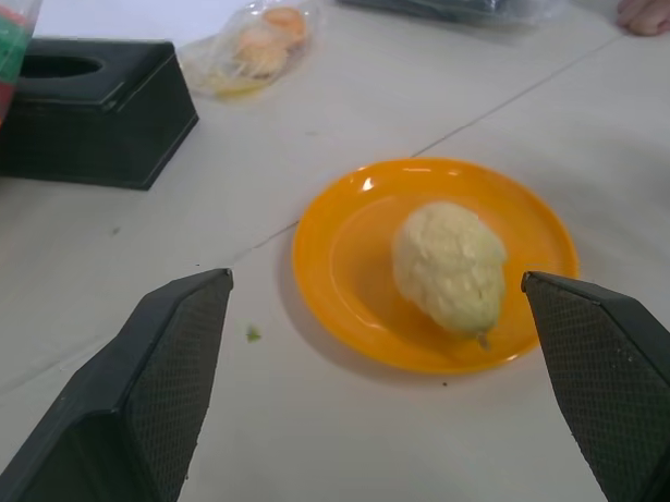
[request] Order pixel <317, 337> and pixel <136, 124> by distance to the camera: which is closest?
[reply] pixel <317, 337>
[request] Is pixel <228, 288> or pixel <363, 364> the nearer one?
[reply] pixel <228, 288>
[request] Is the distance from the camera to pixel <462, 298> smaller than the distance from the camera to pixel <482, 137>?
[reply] yes
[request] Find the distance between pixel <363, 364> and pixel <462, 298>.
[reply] 73 millimetres
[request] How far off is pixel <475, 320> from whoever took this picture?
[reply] 240 millimetres
